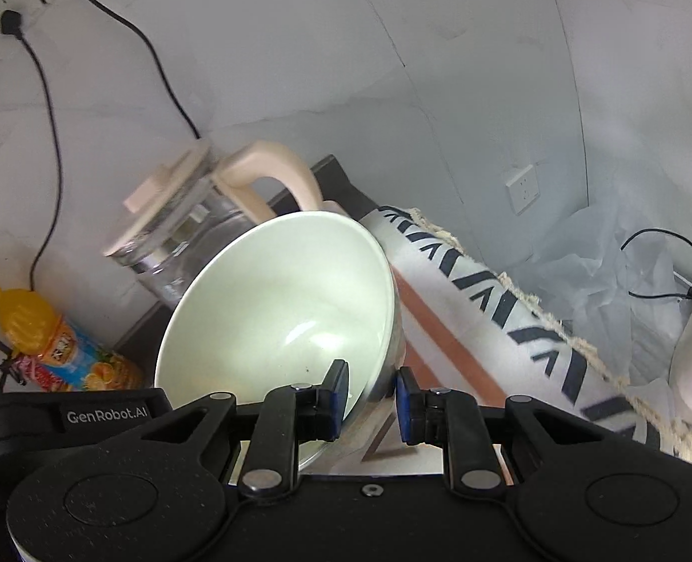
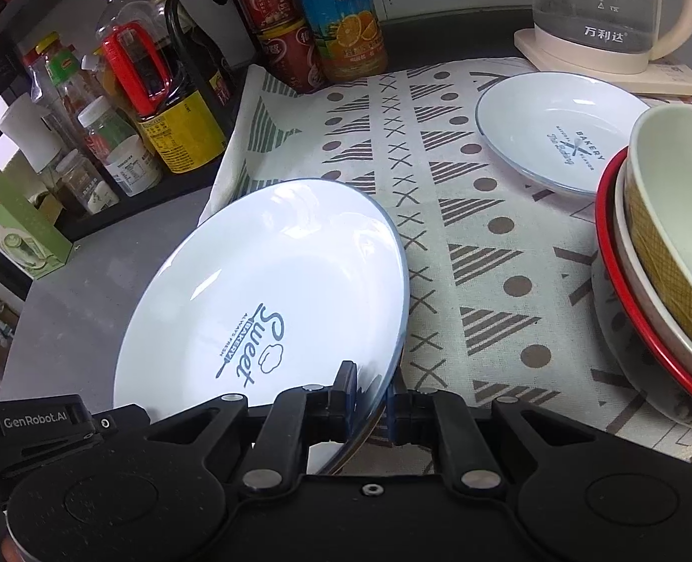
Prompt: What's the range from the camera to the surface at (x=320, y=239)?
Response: 204 mm

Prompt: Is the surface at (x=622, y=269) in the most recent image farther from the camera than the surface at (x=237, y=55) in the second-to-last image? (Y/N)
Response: N

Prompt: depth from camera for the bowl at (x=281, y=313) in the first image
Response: 219 mm

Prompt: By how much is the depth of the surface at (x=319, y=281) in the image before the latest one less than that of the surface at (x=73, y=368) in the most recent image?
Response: 86 mm

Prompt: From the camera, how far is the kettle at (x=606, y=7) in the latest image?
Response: 206 mm

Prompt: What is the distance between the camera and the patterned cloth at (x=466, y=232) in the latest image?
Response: 236 mm

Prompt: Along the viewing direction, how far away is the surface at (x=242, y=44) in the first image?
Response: 374 mm

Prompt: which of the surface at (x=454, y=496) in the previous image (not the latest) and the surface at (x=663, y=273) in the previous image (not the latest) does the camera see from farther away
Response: the surface at (x=663, y=273) in the previous image (not the latest)

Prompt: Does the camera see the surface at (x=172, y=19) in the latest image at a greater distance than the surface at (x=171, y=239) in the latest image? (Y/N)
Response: N

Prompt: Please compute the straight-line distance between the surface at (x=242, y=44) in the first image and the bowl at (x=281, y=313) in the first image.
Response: 354 mm

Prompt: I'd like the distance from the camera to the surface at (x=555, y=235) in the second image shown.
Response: 216 mm

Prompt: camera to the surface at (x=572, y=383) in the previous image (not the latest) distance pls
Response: 216 mm

